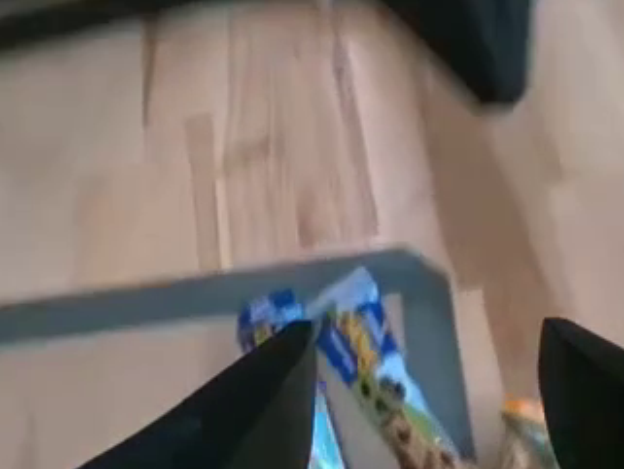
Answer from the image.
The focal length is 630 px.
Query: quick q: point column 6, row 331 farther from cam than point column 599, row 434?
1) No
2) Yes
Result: 2
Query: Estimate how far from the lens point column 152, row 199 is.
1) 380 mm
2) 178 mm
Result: 1
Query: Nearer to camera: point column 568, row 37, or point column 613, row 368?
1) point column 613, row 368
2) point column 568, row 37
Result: 1
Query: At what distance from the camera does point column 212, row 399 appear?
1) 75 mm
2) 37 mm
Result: 1
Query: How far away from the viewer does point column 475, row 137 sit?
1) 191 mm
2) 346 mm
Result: 2
